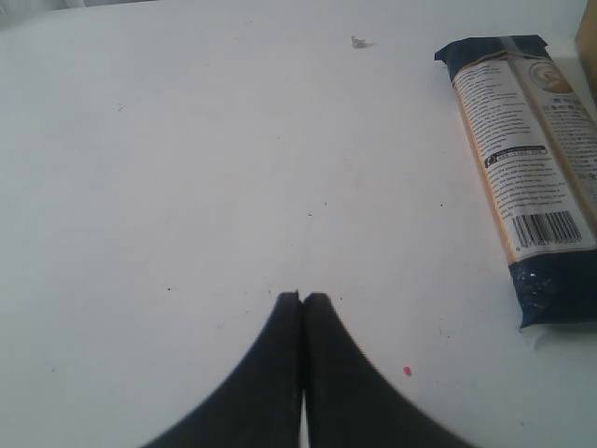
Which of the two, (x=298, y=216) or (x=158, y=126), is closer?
(x=298, y=216)

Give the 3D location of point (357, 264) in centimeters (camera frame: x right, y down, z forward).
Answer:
(4.0, 4.0, 30.2)

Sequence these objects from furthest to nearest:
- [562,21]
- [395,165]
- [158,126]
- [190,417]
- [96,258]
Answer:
[562,21] > [158,126] > [395,165] > [96,258] > [190,417]

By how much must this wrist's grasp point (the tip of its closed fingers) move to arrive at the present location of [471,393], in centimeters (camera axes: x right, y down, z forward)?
(8.8, 6.5, 11.7)

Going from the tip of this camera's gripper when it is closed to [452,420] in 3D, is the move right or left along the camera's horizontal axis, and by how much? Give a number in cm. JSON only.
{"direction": "right", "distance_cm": 7.5}

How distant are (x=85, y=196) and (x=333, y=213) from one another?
0.205 m

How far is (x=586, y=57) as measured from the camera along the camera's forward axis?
0.421 metres

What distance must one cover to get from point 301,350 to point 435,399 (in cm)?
17.7

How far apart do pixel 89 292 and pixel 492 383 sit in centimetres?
25.2

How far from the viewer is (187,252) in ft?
1.062

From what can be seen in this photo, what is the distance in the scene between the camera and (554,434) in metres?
0.220

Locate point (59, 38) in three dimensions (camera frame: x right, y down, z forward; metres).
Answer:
(-0.313, -0.217, 0.611)

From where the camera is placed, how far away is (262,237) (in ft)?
1.071

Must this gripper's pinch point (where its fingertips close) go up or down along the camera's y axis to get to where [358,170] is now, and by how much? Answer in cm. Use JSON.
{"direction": "up", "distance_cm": 5.8}

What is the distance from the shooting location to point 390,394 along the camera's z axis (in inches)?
2.89

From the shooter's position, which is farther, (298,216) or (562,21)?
(562,21)

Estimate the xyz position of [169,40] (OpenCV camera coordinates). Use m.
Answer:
(-0.158, -0.202, 0.573)

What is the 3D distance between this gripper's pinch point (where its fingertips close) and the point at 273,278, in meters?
0.182

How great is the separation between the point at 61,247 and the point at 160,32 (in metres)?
0.358

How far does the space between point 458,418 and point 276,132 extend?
0.889ft

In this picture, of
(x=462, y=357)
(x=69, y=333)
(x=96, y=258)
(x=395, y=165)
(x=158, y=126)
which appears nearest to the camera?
(x=462, y=357)

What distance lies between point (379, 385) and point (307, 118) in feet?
1.201

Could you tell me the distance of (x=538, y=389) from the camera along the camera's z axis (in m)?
0.235

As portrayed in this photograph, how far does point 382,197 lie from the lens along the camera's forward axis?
34.3cm

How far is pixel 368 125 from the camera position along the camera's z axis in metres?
0.408

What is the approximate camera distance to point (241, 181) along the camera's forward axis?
37.1cm

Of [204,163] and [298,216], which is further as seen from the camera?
[204,163]
